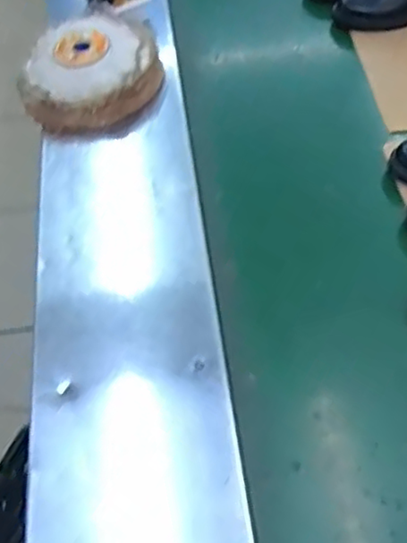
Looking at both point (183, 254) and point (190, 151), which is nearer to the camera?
point (183, 254)

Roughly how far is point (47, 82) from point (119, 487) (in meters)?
0.593

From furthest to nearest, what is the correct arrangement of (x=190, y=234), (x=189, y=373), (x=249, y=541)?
(x=190, y=234) → (x=189, y=373) → (x=249, y=541)

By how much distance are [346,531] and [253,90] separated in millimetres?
649

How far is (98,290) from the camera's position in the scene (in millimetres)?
851

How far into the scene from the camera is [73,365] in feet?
2.600

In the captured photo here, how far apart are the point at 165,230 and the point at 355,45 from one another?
50.9cm

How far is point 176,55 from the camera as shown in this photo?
1115mm

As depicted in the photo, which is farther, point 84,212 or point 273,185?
point 273,185

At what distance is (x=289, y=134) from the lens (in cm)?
97.2

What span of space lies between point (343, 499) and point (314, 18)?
843 millimetres

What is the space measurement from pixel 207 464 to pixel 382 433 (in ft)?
0.667

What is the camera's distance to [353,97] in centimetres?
99.6

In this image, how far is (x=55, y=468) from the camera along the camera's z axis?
72.8 cm

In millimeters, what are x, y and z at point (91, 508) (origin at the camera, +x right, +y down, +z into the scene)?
(-120, 251, 715)

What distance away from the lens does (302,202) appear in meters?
0.998

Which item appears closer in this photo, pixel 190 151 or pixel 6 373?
pixel 190 151

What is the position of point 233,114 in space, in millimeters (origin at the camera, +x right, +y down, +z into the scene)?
(46, -245, 991)

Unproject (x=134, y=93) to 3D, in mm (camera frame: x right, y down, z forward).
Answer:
(-107, -277, 982)

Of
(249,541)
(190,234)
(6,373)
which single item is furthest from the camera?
(6,373)

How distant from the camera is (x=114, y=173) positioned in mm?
914

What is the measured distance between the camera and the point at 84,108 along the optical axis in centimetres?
95.6

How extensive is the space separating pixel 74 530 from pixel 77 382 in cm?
16.0
